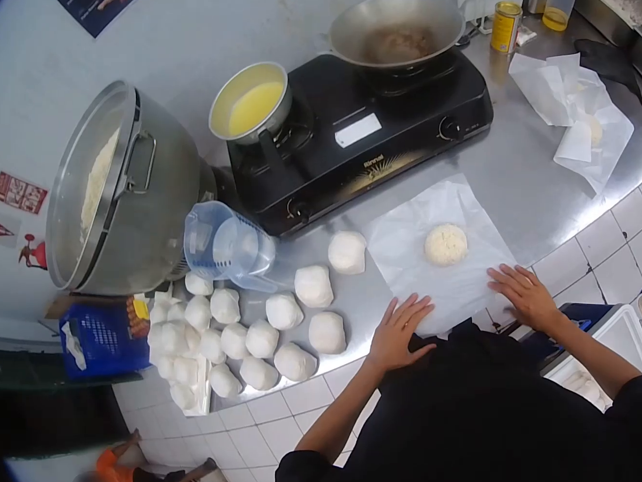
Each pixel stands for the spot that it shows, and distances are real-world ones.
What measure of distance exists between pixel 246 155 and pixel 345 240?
0.930ft

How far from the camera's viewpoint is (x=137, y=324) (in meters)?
1.63

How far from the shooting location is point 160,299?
801mm

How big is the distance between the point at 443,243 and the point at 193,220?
508 mm

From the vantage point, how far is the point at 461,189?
526mm

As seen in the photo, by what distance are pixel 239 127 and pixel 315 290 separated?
401mm

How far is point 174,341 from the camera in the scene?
0.68 m

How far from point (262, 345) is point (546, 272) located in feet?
4.17

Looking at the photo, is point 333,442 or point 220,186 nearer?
point 333,442

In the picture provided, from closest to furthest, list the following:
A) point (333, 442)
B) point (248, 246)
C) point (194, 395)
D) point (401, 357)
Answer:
point (333, 442)
point (401, 357)
point (248, 246)
point (194, 395)

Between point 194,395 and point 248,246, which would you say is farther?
point 194,395

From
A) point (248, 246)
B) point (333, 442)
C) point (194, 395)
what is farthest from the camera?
point (194, 395)

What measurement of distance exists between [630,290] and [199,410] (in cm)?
188.9

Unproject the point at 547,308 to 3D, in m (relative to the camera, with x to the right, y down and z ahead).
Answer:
(0.383, 0.126, 0.396)

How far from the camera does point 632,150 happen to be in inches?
14.96

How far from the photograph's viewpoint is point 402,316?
53.9 centimetres

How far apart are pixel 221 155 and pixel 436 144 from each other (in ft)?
2.08

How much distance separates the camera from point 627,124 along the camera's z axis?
38.0 centimetres

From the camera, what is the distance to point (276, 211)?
610 millimetres

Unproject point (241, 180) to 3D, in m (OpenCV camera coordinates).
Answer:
(-0.178, -0.128, 0.626)

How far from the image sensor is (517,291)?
0.44m

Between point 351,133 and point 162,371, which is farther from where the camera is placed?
point 162,371

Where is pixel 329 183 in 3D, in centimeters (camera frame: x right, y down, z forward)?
(1.5, -11.0, 56.9)
